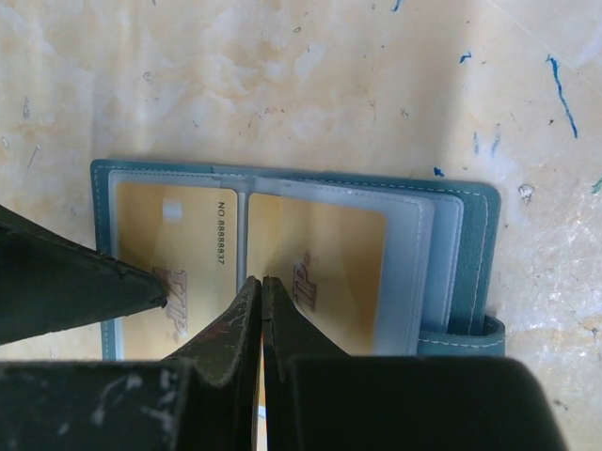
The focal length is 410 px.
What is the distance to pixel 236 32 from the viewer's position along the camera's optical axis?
0.498ft

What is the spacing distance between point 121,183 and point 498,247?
0.148m

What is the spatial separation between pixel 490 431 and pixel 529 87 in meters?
0.120

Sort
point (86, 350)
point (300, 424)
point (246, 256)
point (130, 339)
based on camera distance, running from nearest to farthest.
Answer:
point (300, 424) → point (246, 256) → point (130, 339) → point (86, 350)

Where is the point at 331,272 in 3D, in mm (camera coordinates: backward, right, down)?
(-142, 10, 16)

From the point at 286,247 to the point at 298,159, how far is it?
3.3 cm

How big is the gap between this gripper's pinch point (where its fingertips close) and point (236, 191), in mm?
37

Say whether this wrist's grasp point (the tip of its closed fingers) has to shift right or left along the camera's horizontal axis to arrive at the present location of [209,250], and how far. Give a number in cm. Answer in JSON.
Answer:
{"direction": "left", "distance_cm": 2.4}

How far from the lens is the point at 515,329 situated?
0.134 m

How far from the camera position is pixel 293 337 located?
3.44 inches

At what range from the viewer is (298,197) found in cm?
14.5

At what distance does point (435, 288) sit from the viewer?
0.134 m

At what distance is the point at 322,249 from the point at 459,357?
0.108 meters

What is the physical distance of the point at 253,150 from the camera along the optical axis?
157mm

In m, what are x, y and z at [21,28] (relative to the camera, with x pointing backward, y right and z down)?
(-0.189, -0.137, -0.096)

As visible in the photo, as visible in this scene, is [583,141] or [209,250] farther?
[209,250]

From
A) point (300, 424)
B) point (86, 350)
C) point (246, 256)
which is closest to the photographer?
point (300, 424)

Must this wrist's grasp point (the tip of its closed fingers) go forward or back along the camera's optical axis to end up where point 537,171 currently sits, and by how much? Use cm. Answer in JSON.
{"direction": "back", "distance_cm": 2.3}

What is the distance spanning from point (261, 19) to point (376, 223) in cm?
8.5

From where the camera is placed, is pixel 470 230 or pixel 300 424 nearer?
pixel 300 424

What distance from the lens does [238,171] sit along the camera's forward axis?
15.8cm

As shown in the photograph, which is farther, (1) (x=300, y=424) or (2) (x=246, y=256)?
(2) (x=246, y=256)

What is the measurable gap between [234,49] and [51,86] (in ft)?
0.333

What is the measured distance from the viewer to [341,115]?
143mm

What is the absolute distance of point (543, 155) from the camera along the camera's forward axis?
0.409 feet

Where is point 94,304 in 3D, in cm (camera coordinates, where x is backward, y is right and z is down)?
(-15.7, -8.3, 3.2)

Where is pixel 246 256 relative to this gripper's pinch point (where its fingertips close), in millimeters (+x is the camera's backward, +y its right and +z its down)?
(-9, -8, -9)
